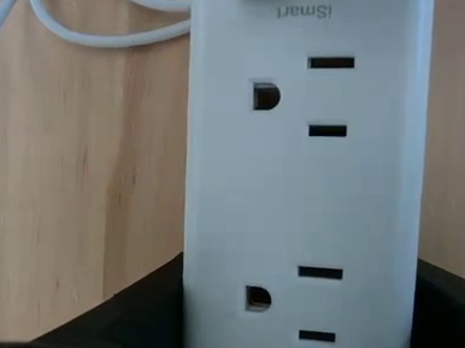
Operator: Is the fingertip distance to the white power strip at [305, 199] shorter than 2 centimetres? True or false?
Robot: False
